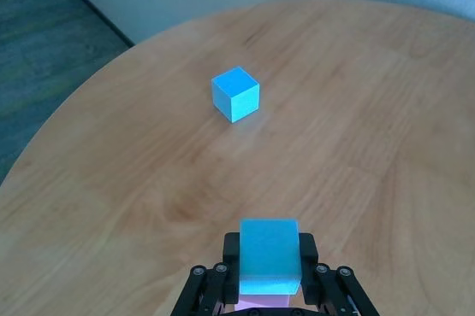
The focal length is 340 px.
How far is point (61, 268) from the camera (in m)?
0.223
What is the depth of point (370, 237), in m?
0.239
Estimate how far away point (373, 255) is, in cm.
23.1
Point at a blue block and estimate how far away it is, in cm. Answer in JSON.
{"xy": [235, 91], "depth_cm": 28.2}
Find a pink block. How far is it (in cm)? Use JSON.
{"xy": [277, 299], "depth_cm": 16.2}
